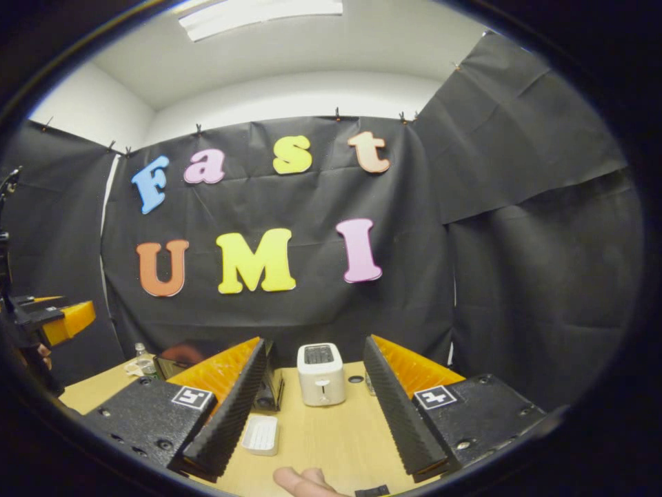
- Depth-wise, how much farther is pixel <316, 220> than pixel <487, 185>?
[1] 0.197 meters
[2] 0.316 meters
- [2] 0.316 meters
